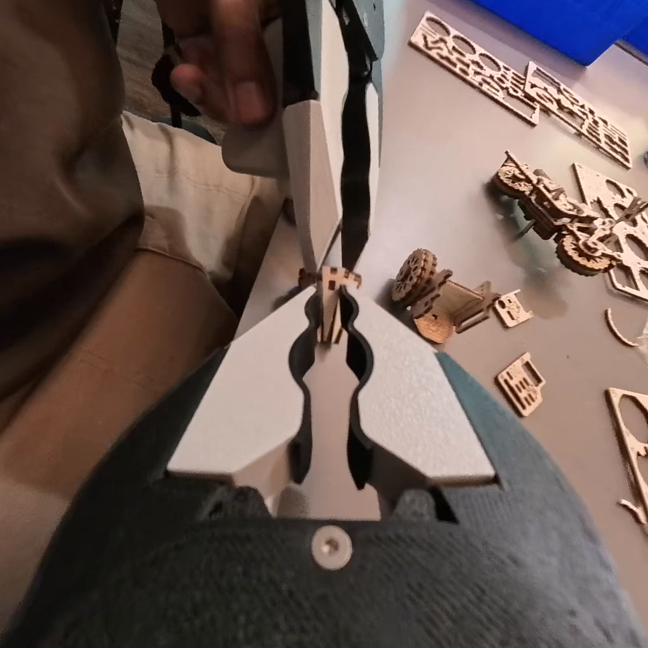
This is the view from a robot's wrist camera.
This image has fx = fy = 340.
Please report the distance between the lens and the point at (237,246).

11.5 inches

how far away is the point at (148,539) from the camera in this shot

2.2 inches

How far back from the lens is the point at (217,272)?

10.8 inches

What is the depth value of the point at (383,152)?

10.2 inches

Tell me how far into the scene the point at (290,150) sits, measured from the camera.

5.1 inches

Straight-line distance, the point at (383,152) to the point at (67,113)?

7.8 inches

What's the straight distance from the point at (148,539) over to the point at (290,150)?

5.0 inches

